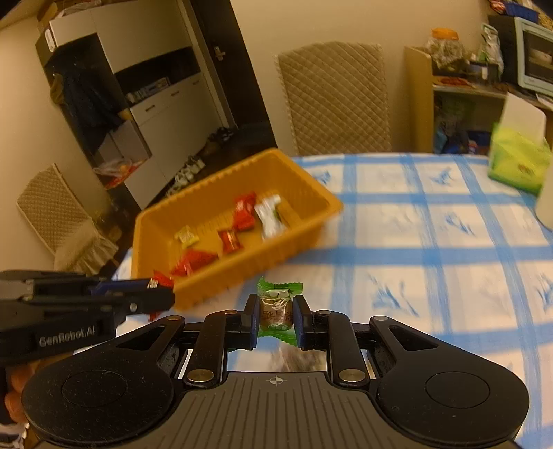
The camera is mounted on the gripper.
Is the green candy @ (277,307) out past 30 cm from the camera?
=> no
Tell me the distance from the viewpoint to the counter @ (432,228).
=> 30.4 cm
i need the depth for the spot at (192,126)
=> 246.0 cm
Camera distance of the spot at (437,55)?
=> 64.5 cm
